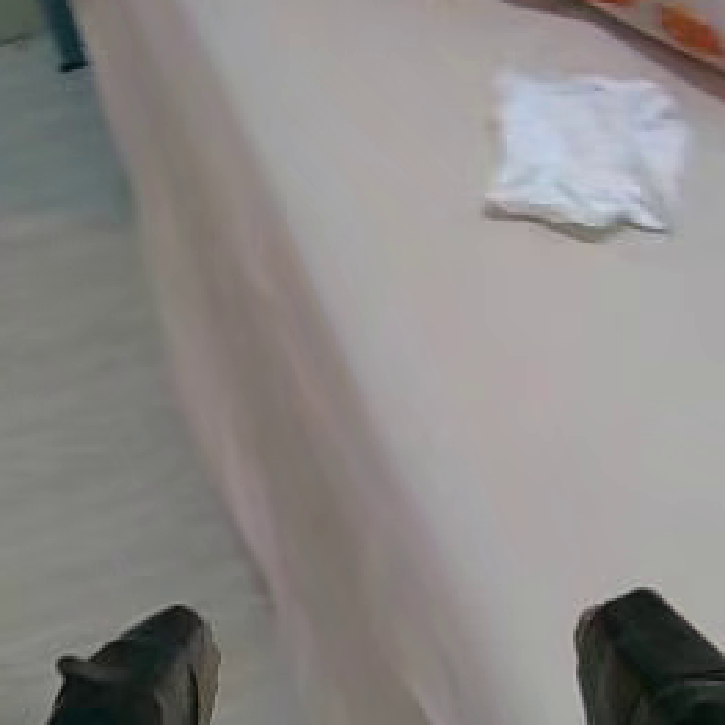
Q1. is the crumpled wrapper over 39 millimeters wide
Write 1 for yes and 0 for no.
A1. 1

Q2. the depth at the crumpled wrapper, in mm?
A2. 414 millimeters

